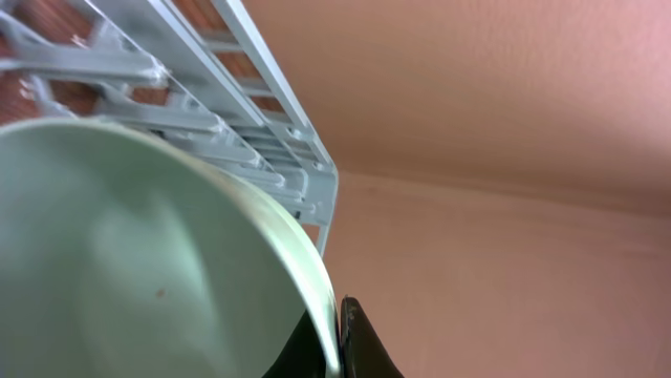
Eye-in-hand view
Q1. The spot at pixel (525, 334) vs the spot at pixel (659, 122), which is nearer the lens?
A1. The spot at pixel (659, 122) is nearer the lens.

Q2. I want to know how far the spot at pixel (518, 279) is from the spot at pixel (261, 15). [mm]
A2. Straight line: 526mm.

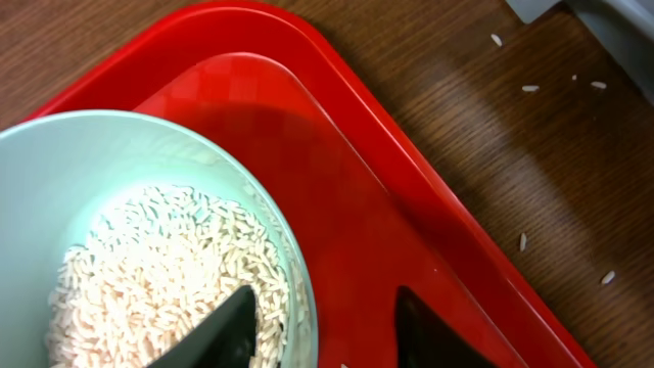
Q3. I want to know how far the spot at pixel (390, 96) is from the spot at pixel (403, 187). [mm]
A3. Straight line: 40mm.

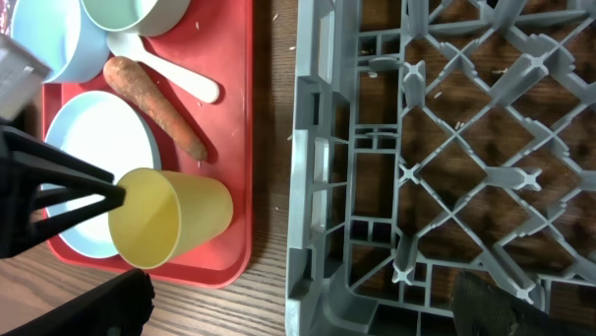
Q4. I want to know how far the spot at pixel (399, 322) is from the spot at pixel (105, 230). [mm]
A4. Straight line: 329mm.

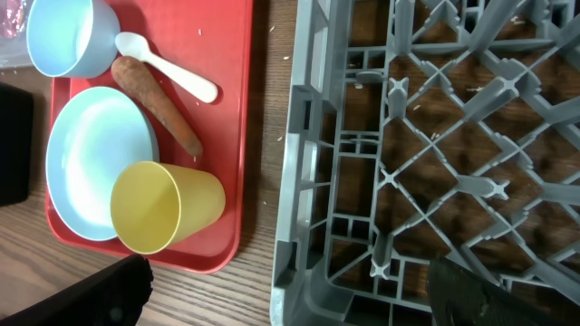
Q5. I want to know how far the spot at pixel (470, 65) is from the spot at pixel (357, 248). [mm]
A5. Straight line: 174mm.

